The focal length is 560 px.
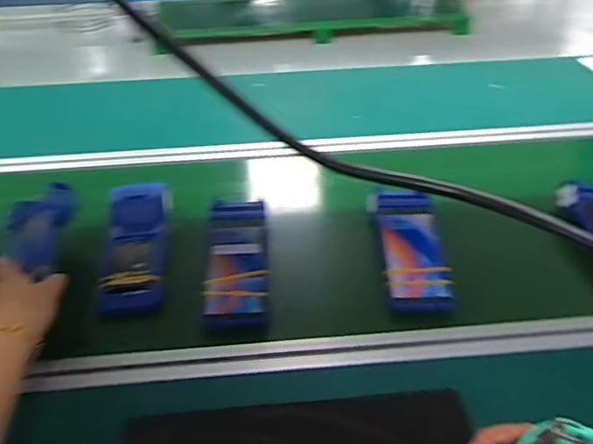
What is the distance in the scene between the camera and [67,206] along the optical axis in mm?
759

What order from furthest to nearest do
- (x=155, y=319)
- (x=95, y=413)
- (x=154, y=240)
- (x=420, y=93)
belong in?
(x=420, y=93) → (x=154, y=240) → (x=155, y=319) → (x=95, y=413)

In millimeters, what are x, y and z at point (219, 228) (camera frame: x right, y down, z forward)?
(-102, 9, 738)

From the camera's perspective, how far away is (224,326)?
66.6 cm

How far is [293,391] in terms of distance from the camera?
61.1 cm

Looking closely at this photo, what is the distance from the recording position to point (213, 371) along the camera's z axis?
634 millimetres

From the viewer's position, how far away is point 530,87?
129.3 centimetres

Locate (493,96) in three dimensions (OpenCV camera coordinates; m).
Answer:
(0.472, -0.300, 1.329)

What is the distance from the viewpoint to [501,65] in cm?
130.5

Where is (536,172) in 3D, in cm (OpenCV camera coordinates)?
(65.4, -13.5, 151.3)

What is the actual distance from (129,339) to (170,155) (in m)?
0.432

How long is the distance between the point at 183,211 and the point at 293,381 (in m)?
0.511

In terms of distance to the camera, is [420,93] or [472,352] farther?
[420,93]

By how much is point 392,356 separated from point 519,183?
3.420 feet

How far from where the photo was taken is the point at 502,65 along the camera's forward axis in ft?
4.287

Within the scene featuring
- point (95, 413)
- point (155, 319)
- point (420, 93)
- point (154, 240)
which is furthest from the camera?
point (420, 93)

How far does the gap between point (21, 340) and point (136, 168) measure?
0.470m

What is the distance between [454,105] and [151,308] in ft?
3.149

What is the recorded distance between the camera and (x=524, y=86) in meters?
1.296

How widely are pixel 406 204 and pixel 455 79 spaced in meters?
0.668

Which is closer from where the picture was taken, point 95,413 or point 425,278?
point 95,413

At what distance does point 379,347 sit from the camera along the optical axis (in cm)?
65.2

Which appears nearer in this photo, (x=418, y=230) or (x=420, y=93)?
(x=418, y=230)
